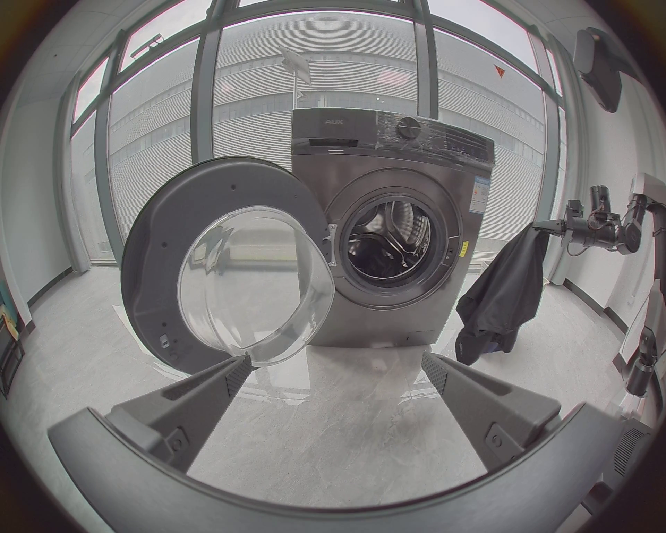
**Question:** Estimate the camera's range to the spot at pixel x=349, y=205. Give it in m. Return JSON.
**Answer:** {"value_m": 0.476}

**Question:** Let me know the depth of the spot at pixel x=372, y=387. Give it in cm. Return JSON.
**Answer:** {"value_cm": 57.8}

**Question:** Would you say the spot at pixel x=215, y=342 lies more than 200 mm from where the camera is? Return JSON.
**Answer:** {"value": true}

